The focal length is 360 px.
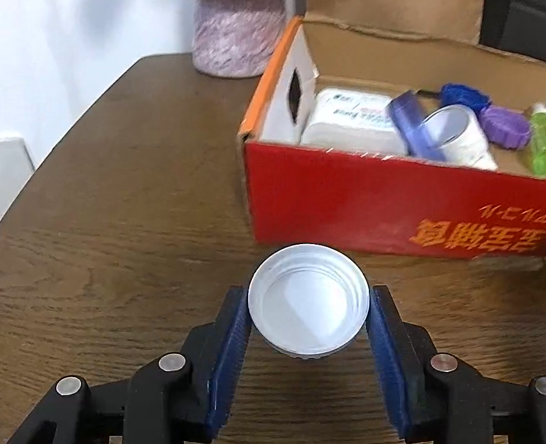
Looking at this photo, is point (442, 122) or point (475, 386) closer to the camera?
point (475, 386)

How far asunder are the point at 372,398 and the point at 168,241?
140 millimetres

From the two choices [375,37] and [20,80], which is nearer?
[375,37]

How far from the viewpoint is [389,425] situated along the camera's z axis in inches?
5.09

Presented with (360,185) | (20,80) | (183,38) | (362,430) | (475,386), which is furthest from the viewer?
(20,80)

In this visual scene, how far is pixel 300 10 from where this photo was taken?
1.204 ft

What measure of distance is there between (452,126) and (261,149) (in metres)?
0.140

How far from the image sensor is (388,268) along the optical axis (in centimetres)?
18.8

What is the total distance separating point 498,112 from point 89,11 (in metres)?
0.538

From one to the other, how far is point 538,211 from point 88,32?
572mm

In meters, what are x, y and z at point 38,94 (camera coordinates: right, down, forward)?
(-0.427, -0.217, 0.509)

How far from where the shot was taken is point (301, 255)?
0.400 feet

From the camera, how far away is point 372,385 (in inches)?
5.66

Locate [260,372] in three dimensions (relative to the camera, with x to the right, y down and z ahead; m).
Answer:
(-0.007, 0.067, 0.151)

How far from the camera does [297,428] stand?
0.433ft

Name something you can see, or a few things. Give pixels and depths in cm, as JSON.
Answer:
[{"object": "white plastic lid", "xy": [308, 301], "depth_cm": 11.0}, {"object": "bench", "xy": [107, 194], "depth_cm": 23.4}]

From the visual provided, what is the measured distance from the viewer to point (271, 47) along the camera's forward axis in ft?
1.129

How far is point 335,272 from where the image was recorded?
0.117m
